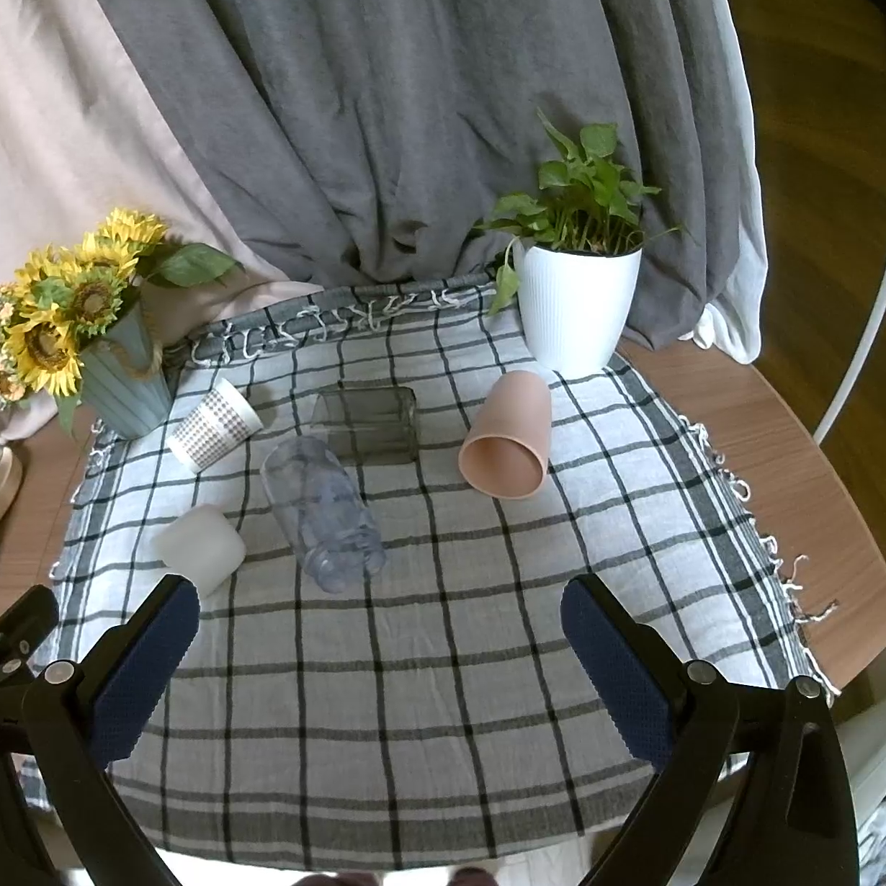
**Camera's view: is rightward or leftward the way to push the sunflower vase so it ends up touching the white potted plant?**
Rightward.

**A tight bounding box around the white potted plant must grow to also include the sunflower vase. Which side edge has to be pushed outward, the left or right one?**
Left.

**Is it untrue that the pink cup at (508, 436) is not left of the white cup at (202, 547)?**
No.

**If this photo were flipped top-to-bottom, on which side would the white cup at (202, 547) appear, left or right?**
Left.

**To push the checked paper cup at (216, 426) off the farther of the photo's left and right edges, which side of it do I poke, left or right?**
Left.

